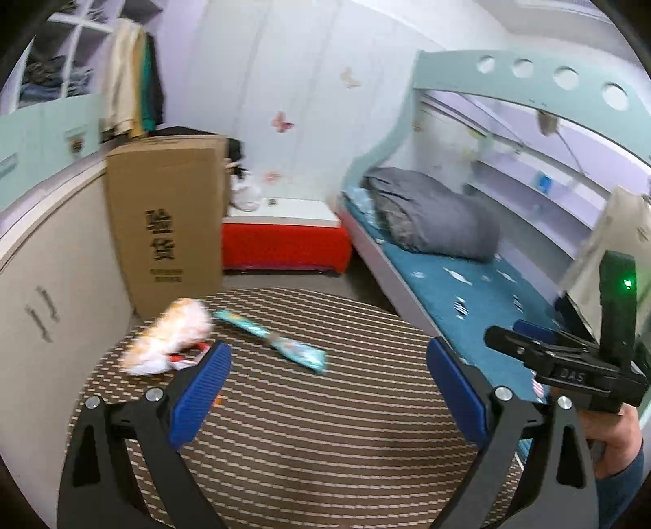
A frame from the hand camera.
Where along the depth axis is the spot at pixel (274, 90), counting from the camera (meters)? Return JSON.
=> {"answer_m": 1.145}
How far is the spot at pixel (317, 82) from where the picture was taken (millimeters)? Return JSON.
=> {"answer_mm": 1174}
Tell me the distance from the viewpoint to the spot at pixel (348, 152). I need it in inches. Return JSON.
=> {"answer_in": 59.7}
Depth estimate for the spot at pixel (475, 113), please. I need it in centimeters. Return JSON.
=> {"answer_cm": 144.3}
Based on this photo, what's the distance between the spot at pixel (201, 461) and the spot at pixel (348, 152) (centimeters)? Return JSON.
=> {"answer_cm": 168.1}
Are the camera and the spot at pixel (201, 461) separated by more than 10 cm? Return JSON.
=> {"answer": true}
